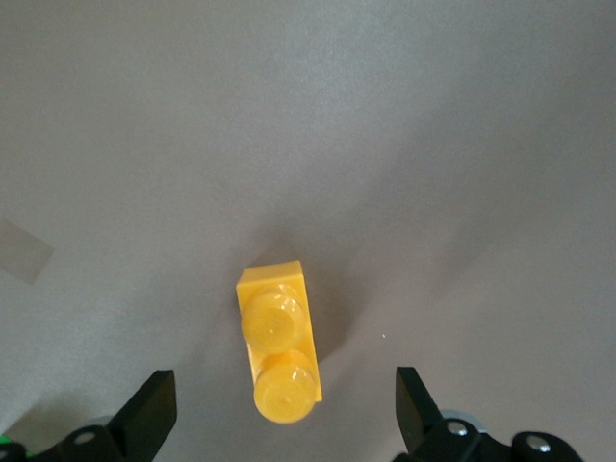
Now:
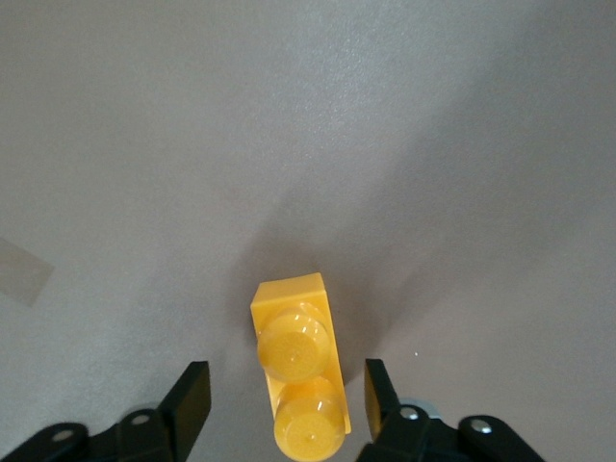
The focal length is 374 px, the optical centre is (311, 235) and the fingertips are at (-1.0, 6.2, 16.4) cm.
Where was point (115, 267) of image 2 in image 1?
[112, 250]
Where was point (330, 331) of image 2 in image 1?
[306, 310]
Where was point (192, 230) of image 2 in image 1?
[184, 218]
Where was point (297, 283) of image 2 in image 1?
[279, 268]
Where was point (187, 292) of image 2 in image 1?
[178, 274]
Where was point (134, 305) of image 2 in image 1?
[128, 285]
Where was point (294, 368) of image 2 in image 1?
[272, 339]
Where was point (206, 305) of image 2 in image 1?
[195, 287]
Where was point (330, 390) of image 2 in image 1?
[305, 362]
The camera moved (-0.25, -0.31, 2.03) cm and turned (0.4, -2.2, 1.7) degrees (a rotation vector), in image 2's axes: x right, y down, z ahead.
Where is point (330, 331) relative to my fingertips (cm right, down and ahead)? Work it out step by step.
In image 1: (306, 310)
Lens distortion: small
Without the rotation = (306, 310) rotated by (-0.4, 2.2, -1.7) degrees = (323, 313)
Parallax in y = 313 − 331 = -18 px
Pixels from centre = 313 − 235 = 78 px
Depth = (focal length × move down − pixels from centre × move ahead) / parallax = (374 × (-0.31) − 78 × 2.03) / (-18) = (-115.94 − 158.34) / (-18) = -274.28 / (-18) = 15.2 cm
Right of the camera = (x − centre x) × depth / focal length = (330 − 311) × 15.2 / 374 = 0.8 cm
Down from the camera = (y − centre y) × depth / focal length = (331 − 235) × 15.2 / 374 = 3.9 cm
Offset = (right, down, depth) − fingertips = (0.8, 3.9, 15.2) − (-1.0, 6.2, 16.4) = (1.8, -2.3, -1.2) cm
Would the fingertips close on that exact spot? no
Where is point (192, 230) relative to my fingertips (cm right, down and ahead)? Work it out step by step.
In image 1: (184, 218)
Lens distortion: small
Without the rotation = (184, 218) rotated by (-0.4, 2.2, -1.7) degrees = (199, 224)
Parallax in x = 199 − 192 = 7 px, too small to triangulate
Depth by eye ≈ 18.1 cm
Right of the camera = (x − centre x) × depth / focal length = (192 − 311) × 18.1 / 374 = -5.8 cm
Down from the camera = (y − centre y) × depth / focal length = (230 − 235) × 18.1 / 374 = -0.2 cm
Offset = (right, down, depth) − fingertips = (-5.8, -0.2, 18.1) − (-1.0, 6.2, 16.4) = (-4.8, -6.4, 1.7) cm
Would the fingertips close on that exact spot? no
